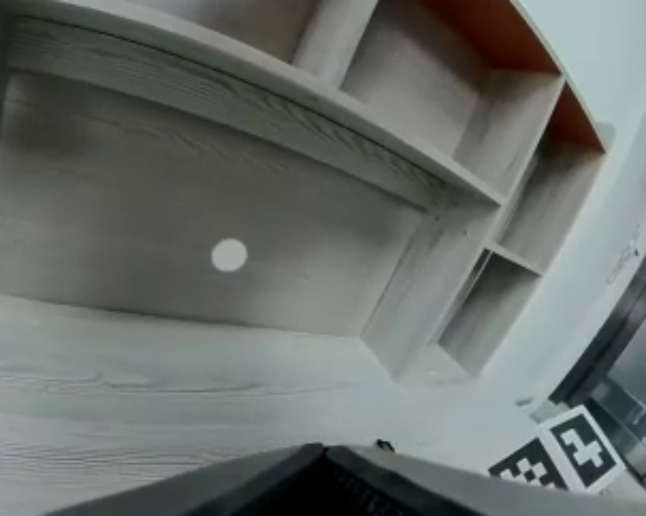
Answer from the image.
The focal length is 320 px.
Compare the depth of the surface at <423, 282> and the surface at <502, 310>. Which is farther?
Answer:
the surface at <502, 310>
Estimate depth: the surface at <440, 380>. (Unit: centimetres)
Answer:
~58.9 cm
What's the distance to the surface at <254, 231> from the camera position? (Unit: centimetres)
Answer:
~44.7 cm
Identify whichever of the surface at <163, 97> and the surface at <591, 169> lies farther from the camera.
Answer:
the surface at <591, 169>
What's the range from the camera to the surface at <214, 310>? (Unit: centimetres)
Answer:
~47.2 cm
Measure how far the surface at <502, 310> and the surface at <591, 169> are from each other. (Unit: centimetres)
Answer:
~35.0 cm
